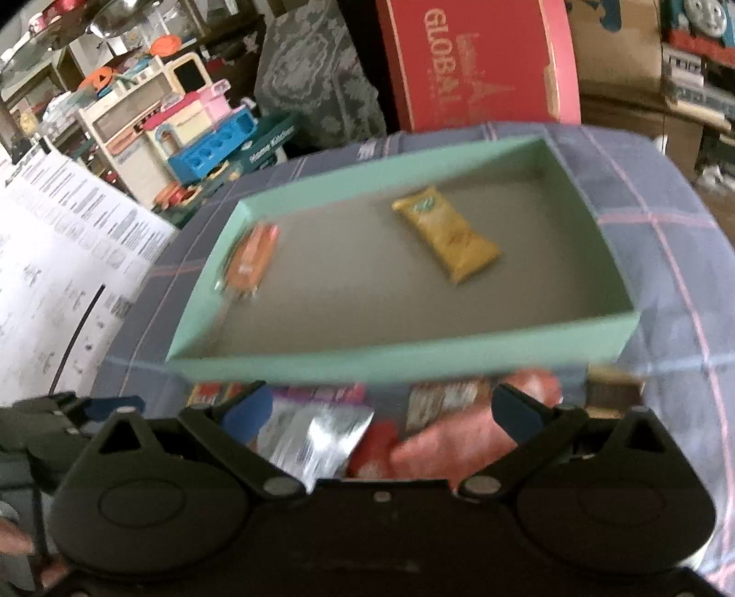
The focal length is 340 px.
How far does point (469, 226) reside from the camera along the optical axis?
0.318 meters

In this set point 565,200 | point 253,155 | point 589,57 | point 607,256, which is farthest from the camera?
point 253,155

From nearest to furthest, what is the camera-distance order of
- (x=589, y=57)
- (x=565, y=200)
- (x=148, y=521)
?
(x=148, y=521)
(x=565, y=200)
(x=589, y=57)

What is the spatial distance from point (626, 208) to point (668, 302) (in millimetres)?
126

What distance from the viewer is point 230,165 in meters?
0.811

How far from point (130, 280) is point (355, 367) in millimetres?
566

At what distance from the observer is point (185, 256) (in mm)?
490

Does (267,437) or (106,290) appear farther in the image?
(106,290)

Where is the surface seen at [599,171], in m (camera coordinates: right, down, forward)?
(0.270, -0.161, 0.338)

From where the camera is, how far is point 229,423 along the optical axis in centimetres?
9.1

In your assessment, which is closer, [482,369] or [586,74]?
[482,369]

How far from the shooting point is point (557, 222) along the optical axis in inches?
11.92

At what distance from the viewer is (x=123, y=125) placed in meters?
0.640

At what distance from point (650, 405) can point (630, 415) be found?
178 mm

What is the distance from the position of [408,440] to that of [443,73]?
0.585m

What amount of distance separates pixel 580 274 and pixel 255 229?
35.6 centimetres

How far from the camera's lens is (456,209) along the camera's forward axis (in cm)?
35.5

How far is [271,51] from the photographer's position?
3.097 feet

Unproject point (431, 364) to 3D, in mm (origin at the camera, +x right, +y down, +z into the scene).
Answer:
(34, 42, 227)

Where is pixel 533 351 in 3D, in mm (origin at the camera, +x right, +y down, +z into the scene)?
(100, 32, 208)

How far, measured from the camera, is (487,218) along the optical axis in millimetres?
333

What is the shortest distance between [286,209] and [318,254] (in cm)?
9.2

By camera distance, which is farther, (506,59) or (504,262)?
(506,59)
